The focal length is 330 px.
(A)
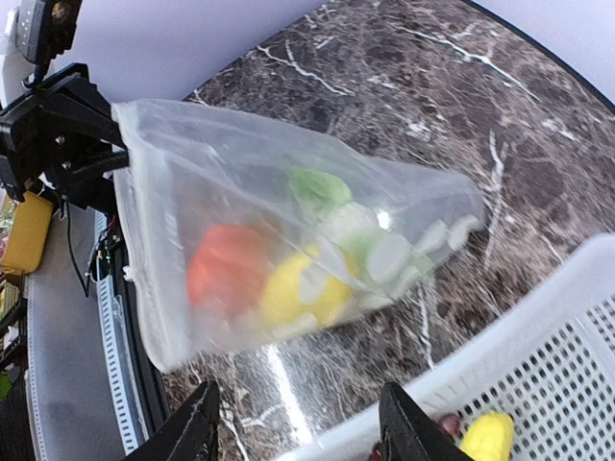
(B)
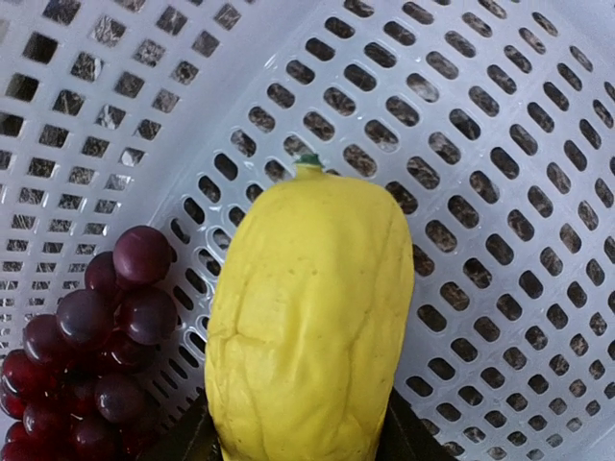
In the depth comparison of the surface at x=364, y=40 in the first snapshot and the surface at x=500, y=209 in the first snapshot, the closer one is the surface at x=500, y=209 in the first snapshot.
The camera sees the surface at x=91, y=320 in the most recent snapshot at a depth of 0.087 metres.
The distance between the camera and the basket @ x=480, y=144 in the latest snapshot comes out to 0.082 metres.
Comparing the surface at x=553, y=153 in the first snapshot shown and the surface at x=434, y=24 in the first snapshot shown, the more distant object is the surface at x=434, y=24 in the first snapshot shown.
